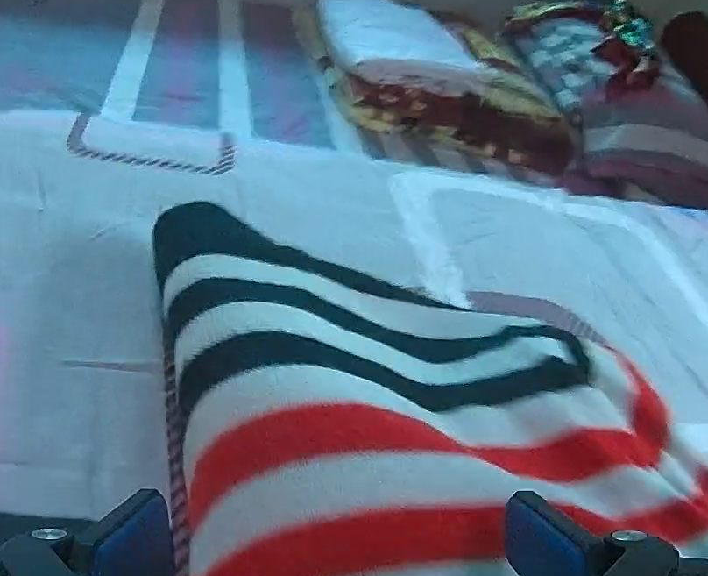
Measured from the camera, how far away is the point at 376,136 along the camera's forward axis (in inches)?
47.64

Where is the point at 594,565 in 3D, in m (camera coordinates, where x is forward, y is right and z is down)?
(0.096, 0.040, 0.045)

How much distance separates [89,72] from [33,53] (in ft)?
0.464

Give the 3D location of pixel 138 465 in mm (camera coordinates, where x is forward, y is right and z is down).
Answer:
(225, -79, 64)

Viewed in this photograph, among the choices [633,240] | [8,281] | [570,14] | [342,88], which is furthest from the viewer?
[570,14]

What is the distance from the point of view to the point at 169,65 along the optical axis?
1220 mm

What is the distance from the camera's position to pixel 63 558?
0.092 meters

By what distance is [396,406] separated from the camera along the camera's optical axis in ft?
0.640

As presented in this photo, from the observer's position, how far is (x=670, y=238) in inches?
20.68

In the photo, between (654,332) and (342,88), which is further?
(342,88)

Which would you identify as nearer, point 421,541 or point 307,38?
point 421,541

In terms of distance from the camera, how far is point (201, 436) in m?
0.186

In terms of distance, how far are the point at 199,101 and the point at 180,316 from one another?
98.0 cm

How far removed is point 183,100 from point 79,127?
0.767 meters

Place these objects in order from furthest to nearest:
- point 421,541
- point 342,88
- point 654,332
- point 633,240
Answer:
point 342,88 → point 633,240 → point 654,332 → point 421,541

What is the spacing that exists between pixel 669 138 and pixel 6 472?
142.2 centimetres

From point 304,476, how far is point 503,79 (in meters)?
1.270

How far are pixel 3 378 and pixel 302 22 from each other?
1606 millimetres

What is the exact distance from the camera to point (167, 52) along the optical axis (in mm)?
1276

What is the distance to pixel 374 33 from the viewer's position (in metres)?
1.282

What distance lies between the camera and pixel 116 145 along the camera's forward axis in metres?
0.378

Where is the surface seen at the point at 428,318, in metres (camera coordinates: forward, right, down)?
(0.269, 0.031, 0.012)

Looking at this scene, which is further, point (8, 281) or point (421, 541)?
point (8, 281)
